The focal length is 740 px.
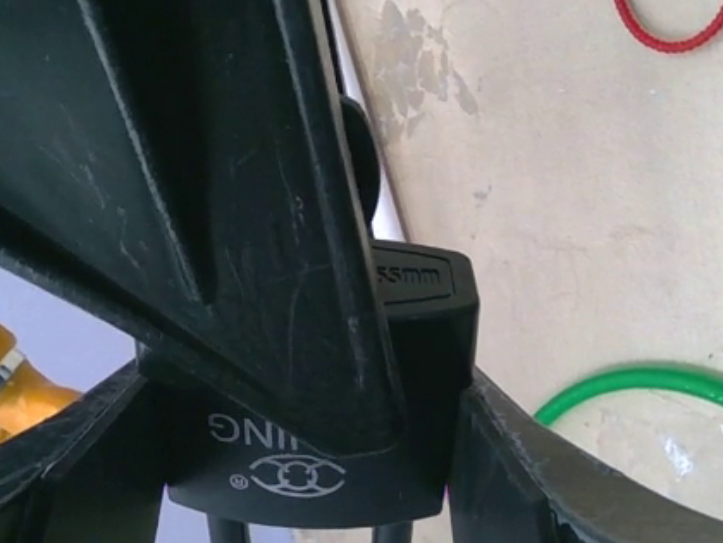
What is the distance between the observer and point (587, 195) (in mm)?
417

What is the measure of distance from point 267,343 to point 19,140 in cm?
4.2

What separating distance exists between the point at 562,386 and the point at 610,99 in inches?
6.89

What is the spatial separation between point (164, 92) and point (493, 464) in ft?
0.21

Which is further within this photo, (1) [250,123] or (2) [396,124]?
(2) [396,124]

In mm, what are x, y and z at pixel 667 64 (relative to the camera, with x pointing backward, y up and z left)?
(-365, 103, -151)

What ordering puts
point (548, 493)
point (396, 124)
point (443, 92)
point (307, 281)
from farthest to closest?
point (396, 124), point (443, 92), point (307, 281), point (548, 493)

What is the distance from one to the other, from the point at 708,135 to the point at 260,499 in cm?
31.1

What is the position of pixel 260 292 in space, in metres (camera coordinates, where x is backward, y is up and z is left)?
(-0.102, -0.003, 0.014)

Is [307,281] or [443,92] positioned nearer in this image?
[307,281]

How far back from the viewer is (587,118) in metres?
0.41

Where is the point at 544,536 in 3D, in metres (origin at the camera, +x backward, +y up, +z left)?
(-0.074, -0.026, -0.018)

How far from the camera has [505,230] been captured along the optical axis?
18.60 inches

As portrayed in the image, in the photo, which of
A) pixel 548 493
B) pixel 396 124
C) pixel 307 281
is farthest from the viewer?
pixel 396 124

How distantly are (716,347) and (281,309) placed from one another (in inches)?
13.09

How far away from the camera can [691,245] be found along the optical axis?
1.226 ft

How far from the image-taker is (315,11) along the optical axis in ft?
0.27

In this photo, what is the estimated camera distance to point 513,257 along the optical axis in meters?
0.47

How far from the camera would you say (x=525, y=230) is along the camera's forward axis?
458 millimetres

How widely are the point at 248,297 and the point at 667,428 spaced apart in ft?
1.19

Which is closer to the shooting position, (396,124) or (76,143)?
(76,143)

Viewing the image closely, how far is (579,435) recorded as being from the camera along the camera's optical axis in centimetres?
45.5

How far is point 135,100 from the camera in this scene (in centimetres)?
8.6
